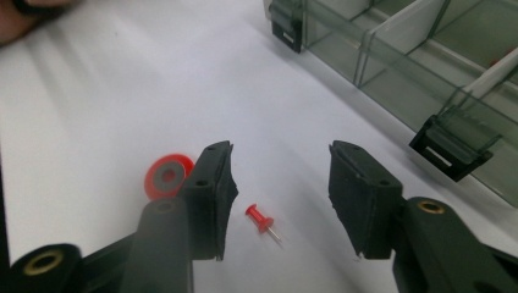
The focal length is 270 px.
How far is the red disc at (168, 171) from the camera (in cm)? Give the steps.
Actual size ≈ 2.8 cm
Edges: (151, 198), (180, 154)
Size in pixels = sqrt((180 - 151)^2 + (198 - 154)^2) = 53 px
Distance from the camera = focal length * actual size / size in pixels = 270 * 2.8 / 53 = 14.3 cm
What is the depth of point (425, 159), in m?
0.135
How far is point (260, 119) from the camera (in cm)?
16.3
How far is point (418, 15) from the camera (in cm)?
14.2
